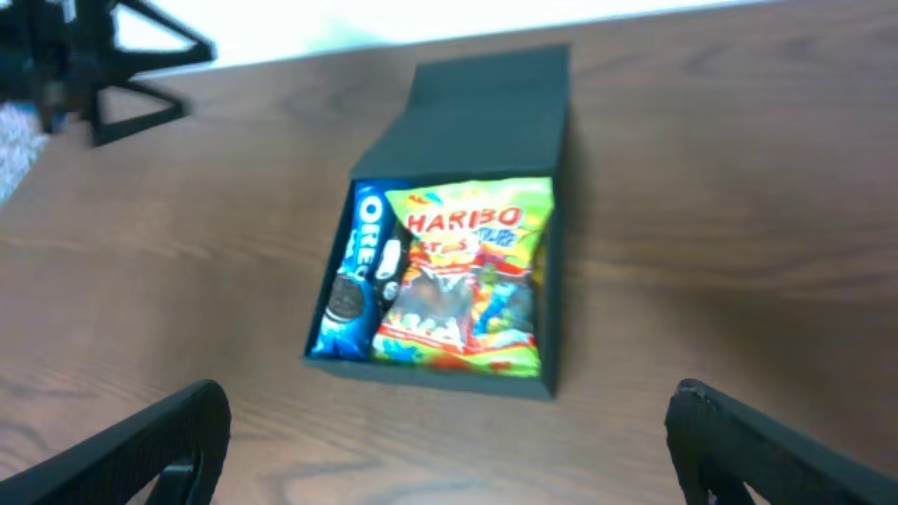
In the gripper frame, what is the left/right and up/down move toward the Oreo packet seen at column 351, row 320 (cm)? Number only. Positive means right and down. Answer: (-7.7, 13.2)
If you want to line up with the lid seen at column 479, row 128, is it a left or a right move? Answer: right
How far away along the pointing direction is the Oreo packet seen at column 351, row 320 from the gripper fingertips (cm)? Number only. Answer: 23.8
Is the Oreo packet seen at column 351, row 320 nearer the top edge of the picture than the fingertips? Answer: Yep
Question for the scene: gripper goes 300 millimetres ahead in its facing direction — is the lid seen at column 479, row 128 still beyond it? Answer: Yep
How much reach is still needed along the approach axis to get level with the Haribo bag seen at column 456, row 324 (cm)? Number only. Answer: 21.5
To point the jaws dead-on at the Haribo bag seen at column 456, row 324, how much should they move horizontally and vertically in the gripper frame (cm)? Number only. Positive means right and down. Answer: (0.7, 12.1)
